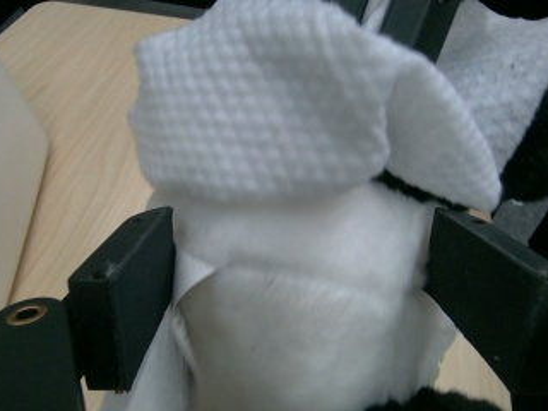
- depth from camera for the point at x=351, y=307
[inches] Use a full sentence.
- The camera sees the point at x=351, y=307 at a depth of 3.9 in.
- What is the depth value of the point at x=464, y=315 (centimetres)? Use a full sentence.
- The point at x=464, y=315 is at a depth of 8.2 cm.
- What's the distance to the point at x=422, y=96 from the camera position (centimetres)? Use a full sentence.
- The z-distance from the camera to the point at x=422, y=96 is 8.6 cm.
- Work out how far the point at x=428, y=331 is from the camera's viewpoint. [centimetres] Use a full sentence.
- The camera sees the point at x=428, y=331 at a depth of 9.6 cm.
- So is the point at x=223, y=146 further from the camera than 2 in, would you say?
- yes
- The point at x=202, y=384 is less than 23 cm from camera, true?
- yes
